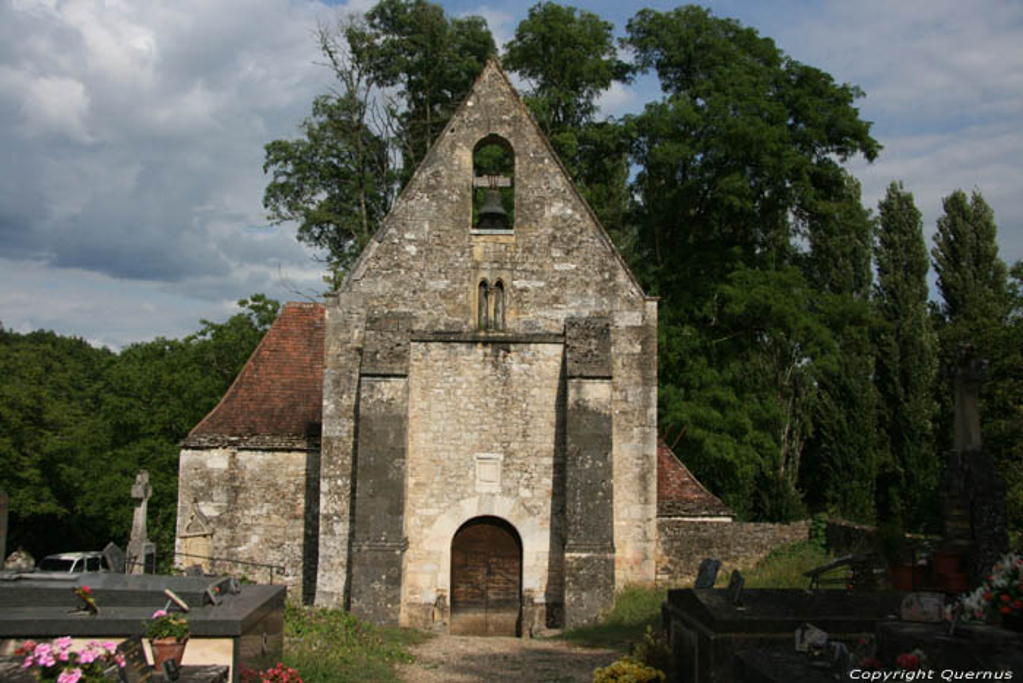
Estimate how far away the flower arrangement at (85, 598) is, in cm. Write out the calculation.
Endpoints: (83, 585), (90, 614)
Real size ≈ 29.0 cm
Size in the image = sqrt((90 - 83)^2 + (614 - 585)^2) = 30 px
Focal length ≈ 840 px
Distance = focal length * real size / size in the image = 840 * 29.0 / 30 = 812.0 cm
